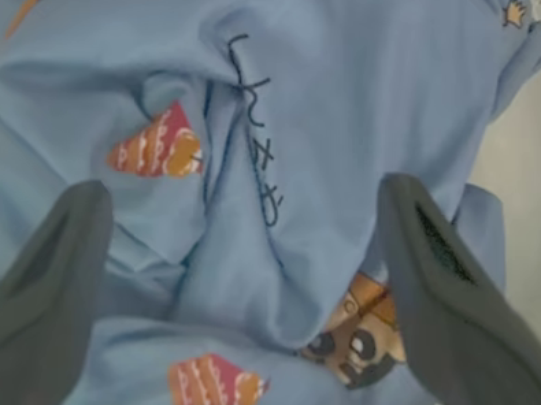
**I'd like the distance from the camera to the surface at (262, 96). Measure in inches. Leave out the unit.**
5.2

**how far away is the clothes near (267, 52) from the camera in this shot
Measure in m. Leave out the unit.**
0.132

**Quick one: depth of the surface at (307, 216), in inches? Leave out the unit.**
5.4

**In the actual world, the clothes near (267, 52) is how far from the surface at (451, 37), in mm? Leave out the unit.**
44

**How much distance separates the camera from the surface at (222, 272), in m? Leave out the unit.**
0.132

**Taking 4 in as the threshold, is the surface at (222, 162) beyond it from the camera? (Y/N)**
Y

